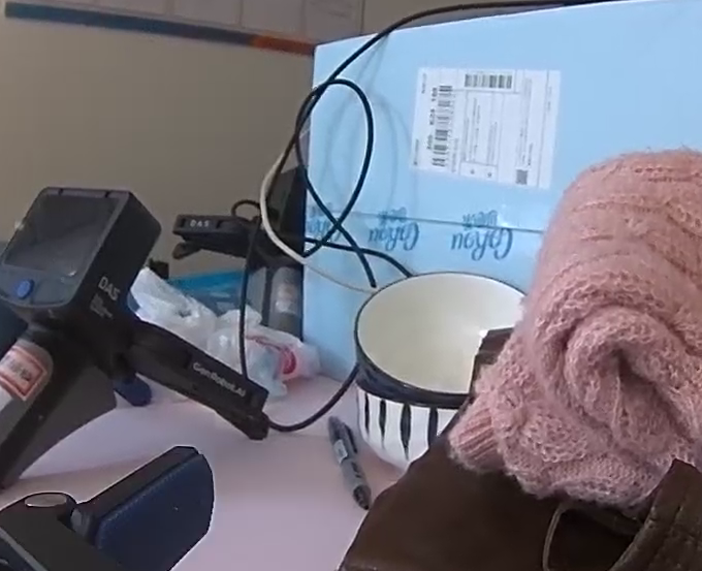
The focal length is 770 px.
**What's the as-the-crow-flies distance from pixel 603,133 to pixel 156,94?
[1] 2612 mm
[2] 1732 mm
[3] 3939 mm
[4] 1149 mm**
[2] 1732 mm

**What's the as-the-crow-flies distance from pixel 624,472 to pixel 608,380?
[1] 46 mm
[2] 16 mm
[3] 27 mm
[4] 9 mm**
[3] 27 mm

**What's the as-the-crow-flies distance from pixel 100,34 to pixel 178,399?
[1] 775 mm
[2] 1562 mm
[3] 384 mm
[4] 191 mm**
[2] 1562 mm

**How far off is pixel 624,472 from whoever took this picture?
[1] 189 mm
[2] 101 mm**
[1] 189 mm

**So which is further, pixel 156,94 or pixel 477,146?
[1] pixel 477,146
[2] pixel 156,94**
[2] pixel 156,94

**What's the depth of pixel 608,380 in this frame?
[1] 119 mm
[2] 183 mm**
[2] 183 mm

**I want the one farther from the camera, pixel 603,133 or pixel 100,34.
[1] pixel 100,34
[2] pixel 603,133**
[1] pixel 100,34

